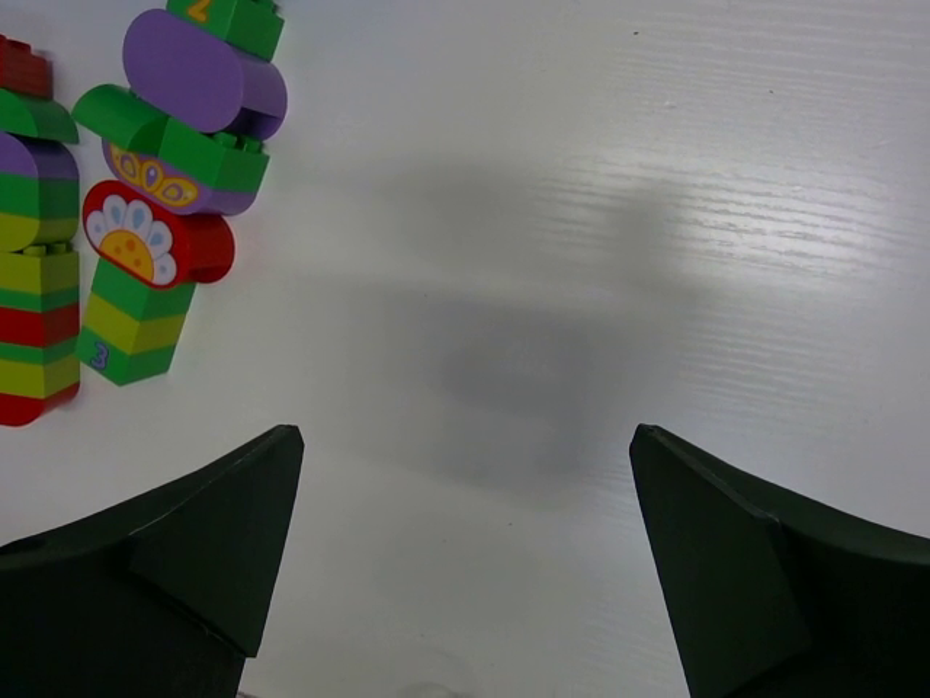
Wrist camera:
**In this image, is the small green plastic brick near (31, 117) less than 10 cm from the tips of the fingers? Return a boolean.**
False

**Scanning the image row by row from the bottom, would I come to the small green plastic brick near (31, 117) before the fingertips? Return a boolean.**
False

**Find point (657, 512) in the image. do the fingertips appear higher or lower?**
Higher

